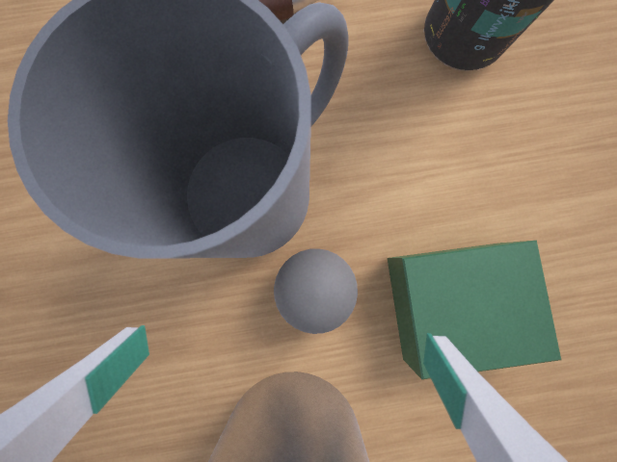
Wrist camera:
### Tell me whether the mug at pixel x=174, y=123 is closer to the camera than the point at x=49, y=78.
No.

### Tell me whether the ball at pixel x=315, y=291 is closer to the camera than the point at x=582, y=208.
Yes.

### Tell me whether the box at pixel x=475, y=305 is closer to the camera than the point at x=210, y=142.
Yes.

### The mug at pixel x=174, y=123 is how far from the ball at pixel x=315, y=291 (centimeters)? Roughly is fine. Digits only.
10

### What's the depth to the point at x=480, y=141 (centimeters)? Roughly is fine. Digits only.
18

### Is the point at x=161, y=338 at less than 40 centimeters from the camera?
Yes.

